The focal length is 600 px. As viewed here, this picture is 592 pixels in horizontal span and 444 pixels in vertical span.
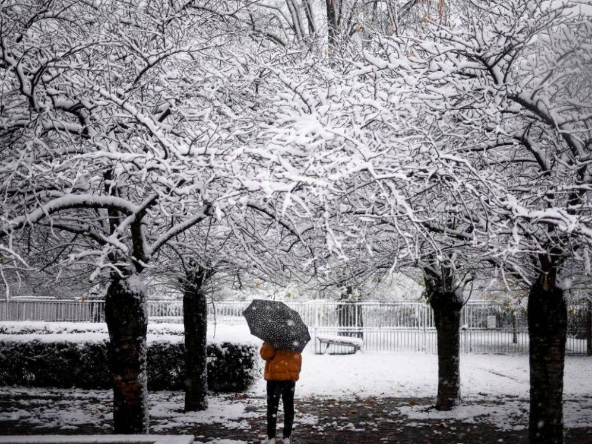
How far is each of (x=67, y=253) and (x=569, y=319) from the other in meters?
20.4

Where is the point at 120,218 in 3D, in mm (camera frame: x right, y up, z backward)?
(-2045, 37, -7035)

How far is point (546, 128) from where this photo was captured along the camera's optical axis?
6.03 meters

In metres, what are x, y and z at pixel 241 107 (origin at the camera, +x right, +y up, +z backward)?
(-0.68, 1.43, -7.54)

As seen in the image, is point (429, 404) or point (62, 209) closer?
point (62, 209)

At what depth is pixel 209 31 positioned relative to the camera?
833 centimetres

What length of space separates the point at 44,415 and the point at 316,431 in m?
4.77

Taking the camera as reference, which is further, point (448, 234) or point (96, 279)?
point (96, 279)

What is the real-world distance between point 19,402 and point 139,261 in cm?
696

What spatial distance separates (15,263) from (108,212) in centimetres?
213

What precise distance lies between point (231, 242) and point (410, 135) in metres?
3.15

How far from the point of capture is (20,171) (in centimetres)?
595

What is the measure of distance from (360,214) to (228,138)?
1587mm

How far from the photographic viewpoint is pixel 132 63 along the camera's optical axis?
6962mm

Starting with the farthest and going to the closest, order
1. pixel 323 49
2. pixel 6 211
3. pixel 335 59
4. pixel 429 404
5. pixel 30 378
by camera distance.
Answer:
pixel 30 378, pixel 429 404, pixel 323 49, pixel 335 59, pixel 6 211

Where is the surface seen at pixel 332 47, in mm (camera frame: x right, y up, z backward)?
(518, 2494, -8571)

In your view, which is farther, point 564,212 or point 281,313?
point 281,313

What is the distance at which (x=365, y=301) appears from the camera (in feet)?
81.9

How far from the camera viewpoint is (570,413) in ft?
33.5

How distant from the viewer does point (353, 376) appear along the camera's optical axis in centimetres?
1539

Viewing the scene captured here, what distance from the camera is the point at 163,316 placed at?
946 inches

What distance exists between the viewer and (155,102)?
7541 millimetres

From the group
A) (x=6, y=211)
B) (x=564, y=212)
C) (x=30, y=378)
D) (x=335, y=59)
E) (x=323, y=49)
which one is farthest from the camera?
(x=30, y=378)
